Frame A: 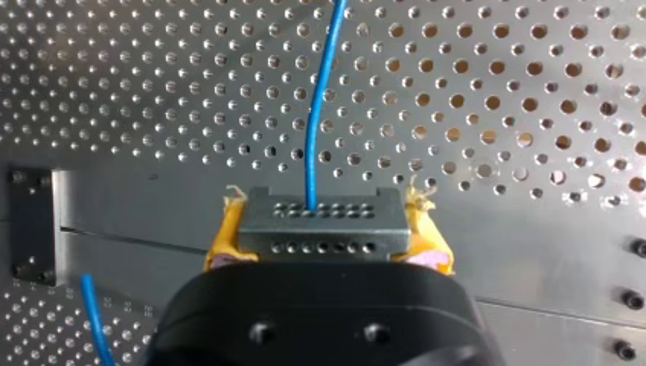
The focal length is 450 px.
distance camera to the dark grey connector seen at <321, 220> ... 118mm
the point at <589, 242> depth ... 262mm
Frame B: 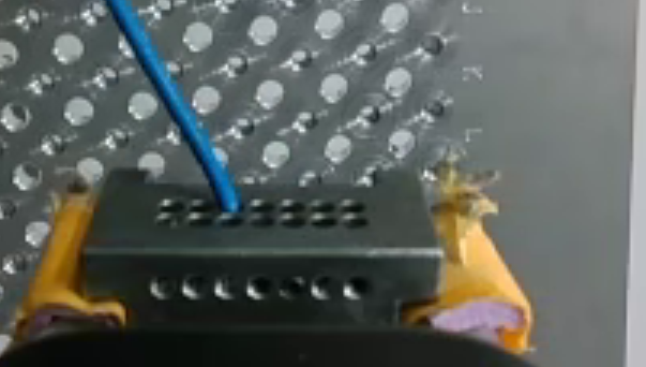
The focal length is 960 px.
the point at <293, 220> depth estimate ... 121mm
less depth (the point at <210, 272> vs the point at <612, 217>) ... the point at <210, 272>
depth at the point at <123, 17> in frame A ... 337mm
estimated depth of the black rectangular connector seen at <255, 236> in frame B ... 116mm
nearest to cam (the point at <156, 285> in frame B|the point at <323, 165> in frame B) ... the point at <156, 285> in frame B
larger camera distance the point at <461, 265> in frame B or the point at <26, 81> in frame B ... the point at <26, 81> in frame B
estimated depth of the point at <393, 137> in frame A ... 288mm
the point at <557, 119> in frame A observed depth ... 259mm
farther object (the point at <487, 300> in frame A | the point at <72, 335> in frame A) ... the point at <72, 335> in frame A
